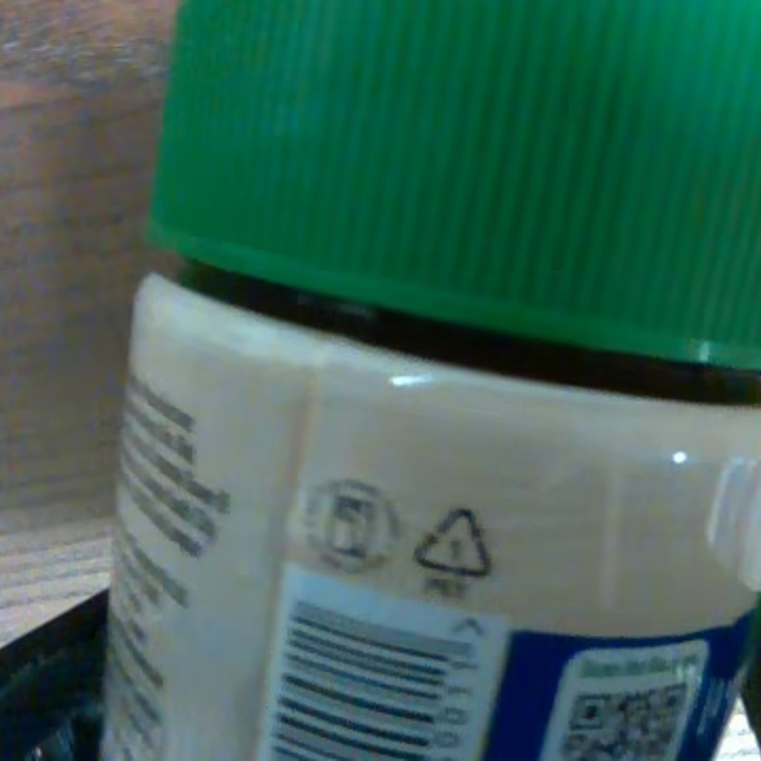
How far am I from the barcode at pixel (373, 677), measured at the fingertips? 41 mm in a straight line.
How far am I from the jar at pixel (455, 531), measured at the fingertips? 47 mm in a straight line.
